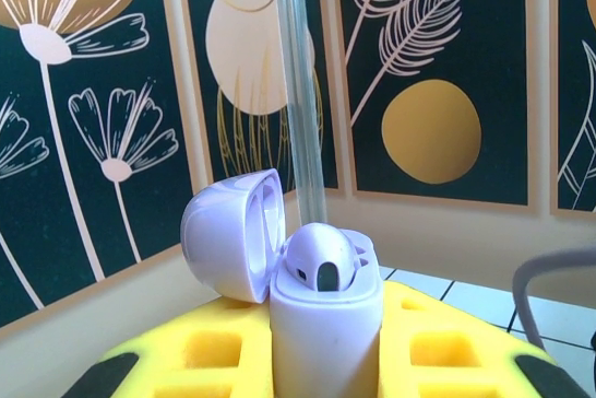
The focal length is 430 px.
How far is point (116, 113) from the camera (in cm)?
56.3
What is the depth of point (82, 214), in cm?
53.1
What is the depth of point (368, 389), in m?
0.071
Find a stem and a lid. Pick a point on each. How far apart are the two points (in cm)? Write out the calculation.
Stem: at (83, 229), depth ≈ 53.2 cm
Lid: at (233, 222), depth ≈ 7.3 cm
Difference across the image ≈ 29.2 cm
Depth difference = 53.2 - 7.3 = 45.9 cm
Total distance = sqrt(difference across the image^2 + depth difference^2) = sqrt(29.2^2 + 45.9^2) = 54.4 cm
